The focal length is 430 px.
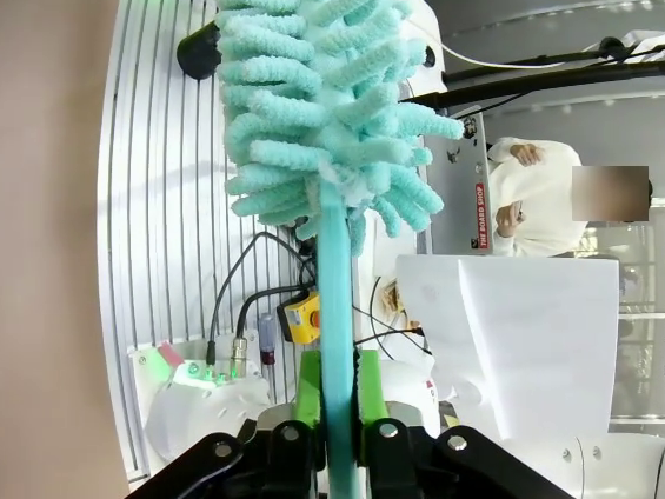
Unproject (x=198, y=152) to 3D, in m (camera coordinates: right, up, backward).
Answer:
(-0.215, 0.158, -0.654)

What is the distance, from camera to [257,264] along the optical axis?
0.741 m

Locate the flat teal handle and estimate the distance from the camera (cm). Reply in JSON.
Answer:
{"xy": [337, 330], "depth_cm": 12.6}

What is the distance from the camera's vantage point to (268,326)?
0.738m

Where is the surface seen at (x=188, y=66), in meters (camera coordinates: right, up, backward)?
(-0.234, 0.302, -0.631)

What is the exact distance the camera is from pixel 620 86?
1952mm

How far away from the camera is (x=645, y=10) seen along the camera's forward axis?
1.761 metres

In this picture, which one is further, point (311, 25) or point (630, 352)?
point (630, 352)

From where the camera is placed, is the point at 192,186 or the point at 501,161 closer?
the point at 192,186

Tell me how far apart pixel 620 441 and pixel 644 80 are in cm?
246.0

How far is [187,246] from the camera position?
62.8 cm

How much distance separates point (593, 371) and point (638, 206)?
108.1 centimetres

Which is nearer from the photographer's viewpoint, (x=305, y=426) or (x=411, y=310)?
(x=305, y=426)

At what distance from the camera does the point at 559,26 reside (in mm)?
2130

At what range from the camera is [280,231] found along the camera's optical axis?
796 mm

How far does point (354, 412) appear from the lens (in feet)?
0.412

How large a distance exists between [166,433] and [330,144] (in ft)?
1.745

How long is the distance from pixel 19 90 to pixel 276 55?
1.119 feet
